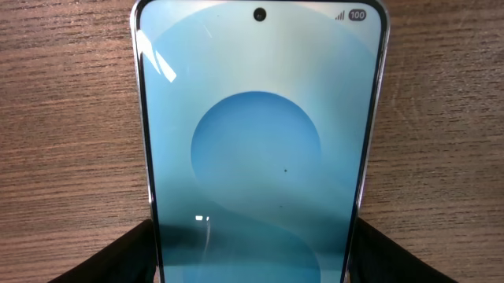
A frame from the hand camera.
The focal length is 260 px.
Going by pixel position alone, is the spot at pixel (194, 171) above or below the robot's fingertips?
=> Above.
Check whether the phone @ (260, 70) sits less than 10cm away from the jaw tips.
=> Yes.
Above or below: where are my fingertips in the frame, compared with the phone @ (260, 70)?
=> Below.
